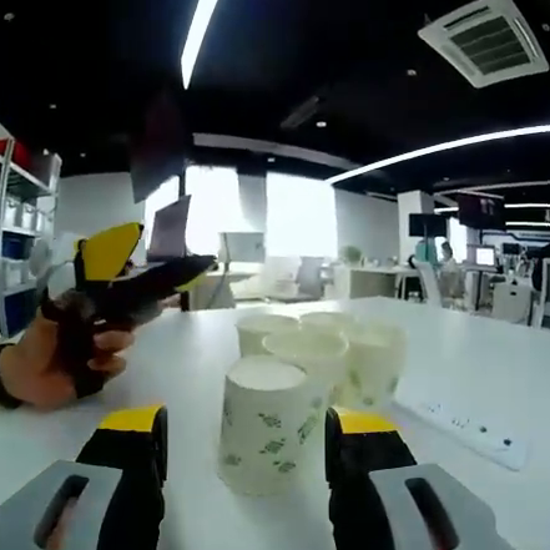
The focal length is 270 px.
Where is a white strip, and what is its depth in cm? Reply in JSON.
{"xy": [440, 146], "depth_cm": 254.4}
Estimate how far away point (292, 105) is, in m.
2.81
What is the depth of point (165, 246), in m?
0.89
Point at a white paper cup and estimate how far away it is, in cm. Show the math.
Location: (255, 327)
Endpoints: (239, 337), (298, 328)
Size in pixels = sqrt((298 - 239)**2 + (337 - 328)**2) = 60 px
True size ~ 6.0 cm
Depth = focal length * true size / size in pixels = 270 * 6.0 / 60 = 27.0 cm
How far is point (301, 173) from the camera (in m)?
5.14
